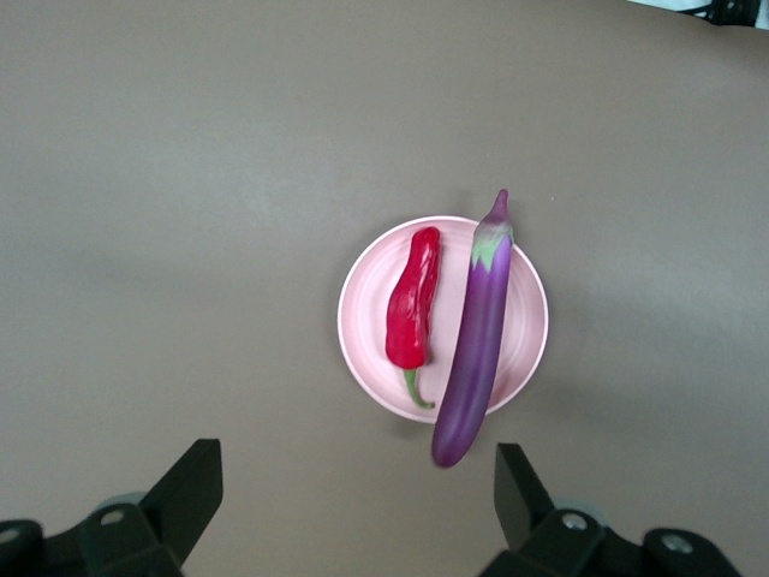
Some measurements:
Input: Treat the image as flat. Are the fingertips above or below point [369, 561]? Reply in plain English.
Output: In the image, the fingertips are above point [369, 561].
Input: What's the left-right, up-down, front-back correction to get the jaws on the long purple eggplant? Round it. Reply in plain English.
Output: Getting the fingertips onto the long purple eggplant requires moving 4 inches right, 0 inches up and 10 inches forward.
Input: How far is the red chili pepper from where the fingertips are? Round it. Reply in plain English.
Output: The red chili pepper sits 11 inches from the gripper's fingertips.
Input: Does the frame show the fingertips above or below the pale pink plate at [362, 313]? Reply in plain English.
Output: In the frame, the fingertips are below the pale pink plate at [362, 313].
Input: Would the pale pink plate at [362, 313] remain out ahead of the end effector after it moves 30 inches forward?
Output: Nope
